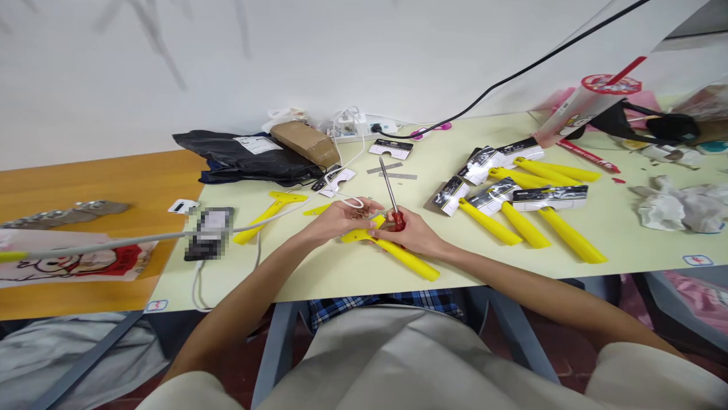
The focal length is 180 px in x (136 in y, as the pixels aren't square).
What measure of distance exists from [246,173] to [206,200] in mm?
251

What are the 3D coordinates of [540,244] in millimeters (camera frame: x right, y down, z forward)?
(336, 100, 329)

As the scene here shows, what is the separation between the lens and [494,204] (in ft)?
1.244

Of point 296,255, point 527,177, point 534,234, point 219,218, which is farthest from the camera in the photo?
point 219,218

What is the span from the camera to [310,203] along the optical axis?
464 mm

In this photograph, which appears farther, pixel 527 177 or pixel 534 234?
pixel 527 177

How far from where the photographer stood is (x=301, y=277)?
376 mm

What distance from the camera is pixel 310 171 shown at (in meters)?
0.475

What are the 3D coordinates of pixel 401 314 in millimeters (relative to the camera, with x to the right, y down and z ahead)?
(87, 337, 426)

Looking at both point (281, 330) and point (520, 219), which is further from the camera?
point (281, 330)

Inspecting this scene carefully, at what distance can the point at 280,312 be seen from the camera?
0.459 metres

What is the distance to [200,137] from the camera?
1.593ft

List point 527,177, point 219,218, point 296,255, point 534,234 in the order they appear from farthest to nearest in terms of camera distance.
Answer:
point 219,218, point 527,177, point 534,234, point 296,255

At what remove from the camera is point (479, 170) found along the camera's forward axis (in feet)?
1.359

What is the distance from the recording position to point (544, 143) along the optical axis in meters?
0.455

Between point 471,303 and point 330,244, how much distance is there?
1.628 ft

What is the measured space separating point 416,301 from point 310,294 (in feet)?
0.897

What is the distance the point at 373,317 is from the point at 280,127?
0.660 metres

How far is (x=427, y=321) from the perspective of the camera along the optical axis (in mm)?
391

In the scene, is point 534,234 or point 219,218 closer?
point 534,234

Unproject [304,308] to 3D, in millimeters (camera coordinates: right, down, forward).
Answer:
(-163, 379, 521)

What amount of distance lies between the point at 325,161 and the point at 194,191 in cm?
54.2

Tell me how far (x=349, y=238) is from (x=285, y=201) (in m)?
0.228
